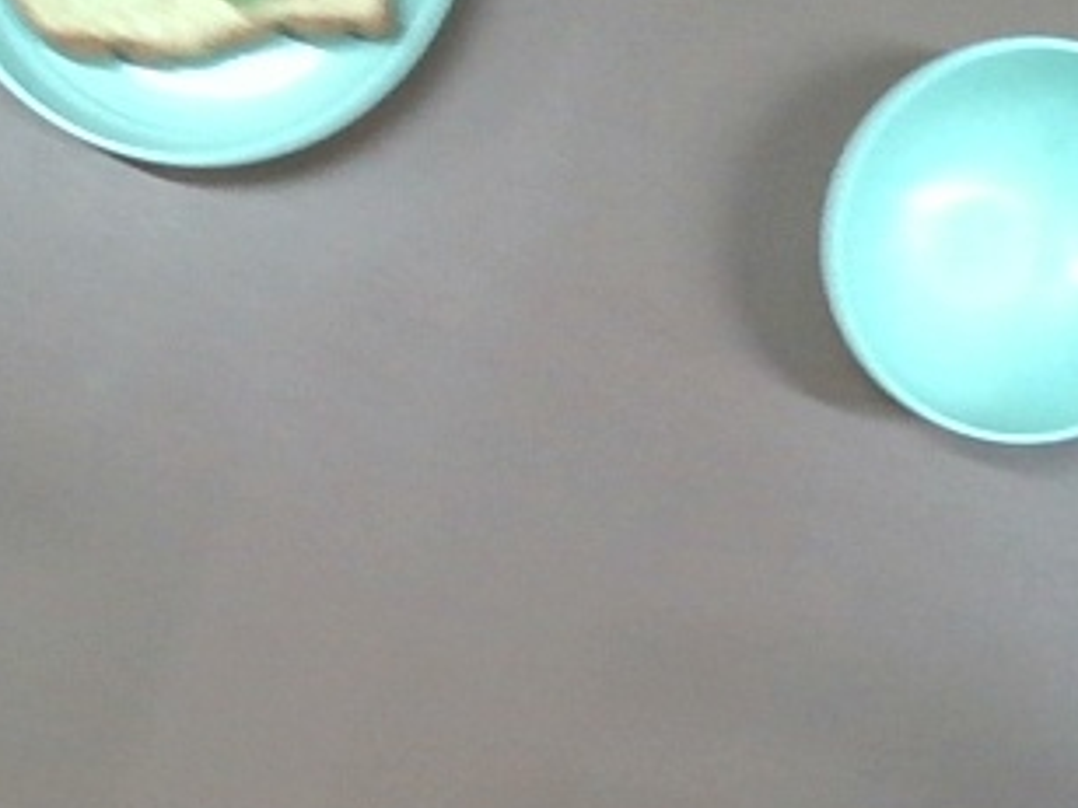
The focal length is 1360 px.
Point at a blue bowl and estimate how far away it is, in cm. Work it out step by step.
Location: (1027, 236)
Endpoints: (1029, 40), (1029, 442)
Span in the image = 442 - 40 = 402 px
Actual span ≈ 13.6 cm
Depth = focal length * actual span / span in the image = 1360 * 13.6 / 402 = 46.0 cm
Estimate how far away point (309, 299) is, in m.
0.519
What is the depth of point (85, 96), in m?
0.504
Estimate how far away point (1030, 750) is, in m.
0.524
